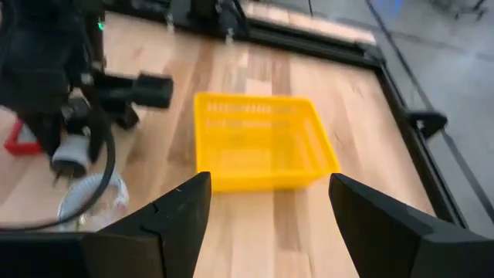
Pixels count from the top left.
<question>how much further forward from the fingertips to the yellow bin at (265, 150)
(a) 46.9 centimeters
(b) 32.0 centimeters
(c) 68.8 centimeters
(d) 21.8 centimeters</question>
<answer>(d)</answer>
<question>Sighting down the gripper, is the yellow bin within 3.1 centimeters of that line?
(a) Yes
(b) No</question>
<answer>(b)</answer>
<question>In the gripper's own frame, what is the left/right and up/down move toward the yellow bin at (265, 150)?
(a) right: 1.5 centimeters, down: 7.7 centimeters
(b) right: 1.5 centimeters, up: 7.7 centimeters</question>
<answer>(a)</answer>
